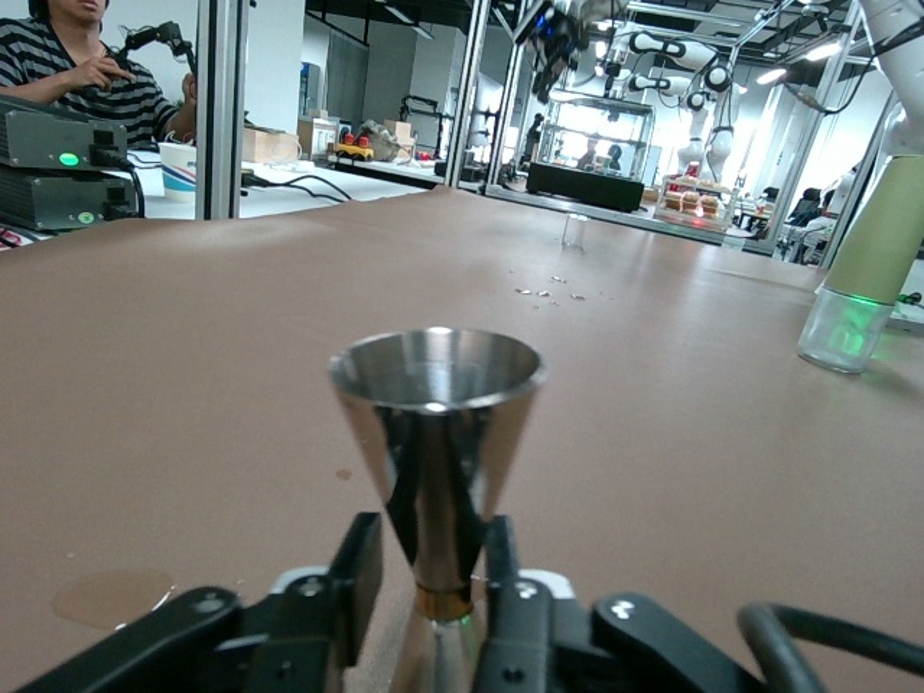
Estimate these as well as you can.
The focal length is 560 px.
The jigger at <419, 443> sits 4.3 inches from the camera.
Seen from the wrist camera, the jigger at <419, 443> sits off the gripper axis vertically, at 1.9 inches up.
